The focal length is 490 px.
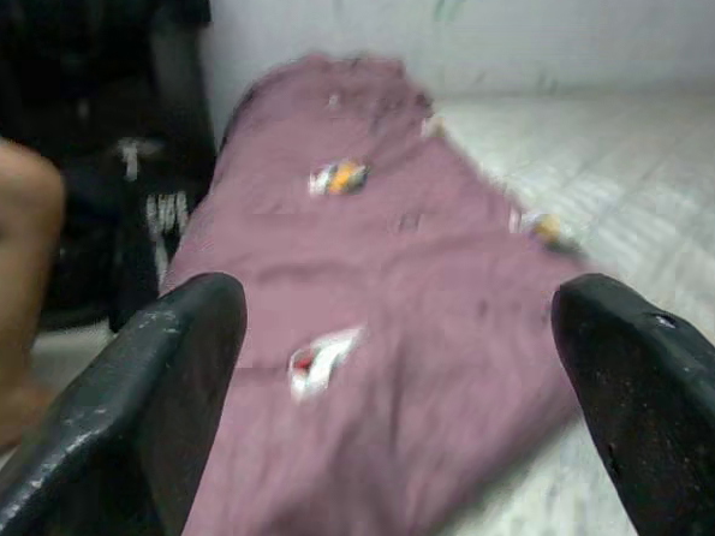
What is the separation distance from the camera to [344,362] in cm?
29.0

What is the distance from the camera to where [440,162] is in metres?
0.819

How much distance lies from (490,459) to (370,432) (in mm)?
76

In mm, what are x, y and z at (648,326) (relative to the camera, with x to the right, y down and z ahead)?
(43, 9, 71)

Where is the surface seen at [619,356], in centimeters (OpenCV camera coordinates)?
(4.1, 1.4, 7.5)

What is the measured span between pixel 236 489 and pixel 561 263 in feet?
1.250

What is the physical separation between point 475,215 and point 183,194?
0.731m

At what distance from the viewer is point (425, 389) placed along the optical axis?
0.284 meters

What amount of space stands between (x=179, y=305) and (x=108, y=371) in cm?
1.7

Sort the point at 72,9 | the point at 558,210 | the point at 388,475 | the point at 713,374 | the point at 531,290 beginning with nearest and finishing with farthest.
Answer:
the point at 713,374, the point at 388,475, the point at 531,290, the point at 558,210, the point at 72,9

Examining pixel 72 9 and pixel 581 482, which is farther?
pixel 72 9

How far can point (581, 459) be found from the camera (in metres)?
0.302

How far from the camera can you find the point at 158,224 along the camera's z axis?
3.555ft

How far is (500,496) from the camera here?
0.284 m

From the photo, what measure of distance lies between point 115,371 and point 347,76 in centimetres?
131.2

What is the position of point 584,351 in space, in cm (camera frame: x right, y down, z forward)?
(4.1, 1.5, 8.7)

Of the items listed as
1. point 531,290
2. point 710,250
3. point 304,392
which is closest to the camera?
point 304,392

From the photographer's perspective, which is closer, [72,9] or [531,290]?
[531,290]

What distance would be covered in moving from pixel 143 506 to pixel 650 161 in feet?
3.205

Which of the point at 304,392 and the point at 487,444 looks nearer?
the point at 487,444

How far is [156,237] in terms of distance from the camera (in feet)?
3.557

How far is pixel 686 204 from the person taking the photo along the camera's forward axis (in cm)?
66.6

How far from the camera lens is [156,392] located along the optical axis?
0.063 m
